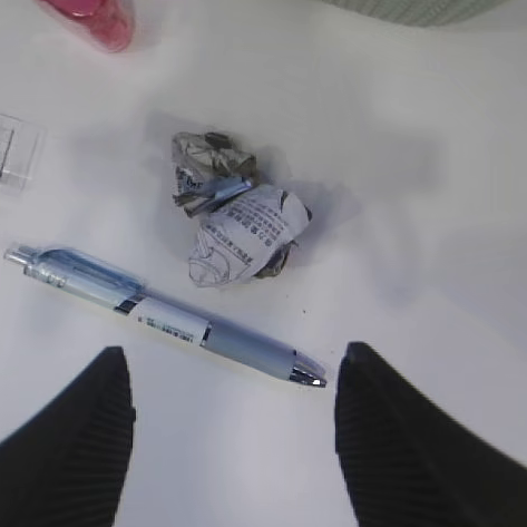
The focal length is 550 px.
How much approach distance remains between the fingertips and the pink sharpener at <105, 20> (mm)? About 134 mm.
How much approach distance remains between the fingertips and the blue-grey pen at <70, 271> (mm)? About 113 mm.
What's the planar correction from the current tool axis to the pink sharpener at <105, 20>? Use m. The gripper should go 0.046 m to the left and 0.064 m up.
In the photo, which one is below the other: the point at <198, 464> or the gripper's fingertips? The point at <198, 464> appears below the gripper's fingertips in the photo.
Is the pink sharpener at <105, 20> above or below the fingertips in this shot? In the shot, the pink sharpener at <105, 20> is above the fingertips.
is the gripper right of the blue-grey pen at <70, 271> Yes.
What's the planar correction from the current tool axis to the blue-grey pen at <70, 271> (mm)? The sideways and vertical offset from the gripper's axis to the blue-grey pen at <70, 271> is 67 mm to the left and 35 mm down.
